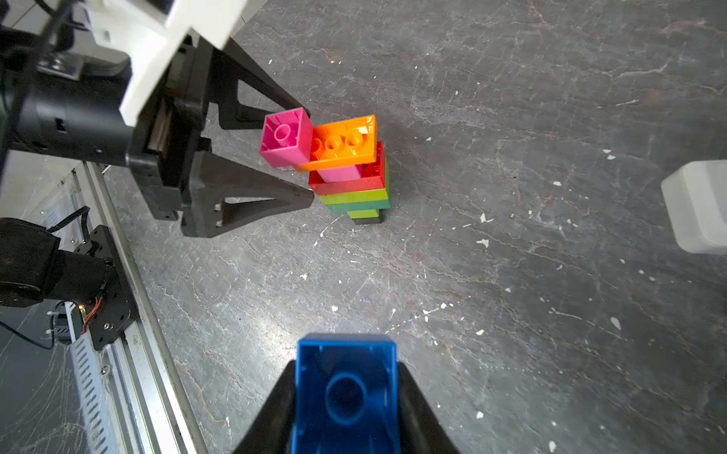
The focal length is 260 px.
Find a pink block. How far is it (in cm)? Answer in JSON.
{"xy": [354, 173], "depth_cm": 19.9}
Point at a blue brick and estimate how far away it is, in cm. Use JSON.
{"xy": [346, 397], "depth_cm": 8.2}
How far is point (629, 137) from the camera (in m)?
0.249
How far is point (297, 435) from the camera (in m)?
0.078
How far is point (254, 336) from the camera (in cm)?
30.2
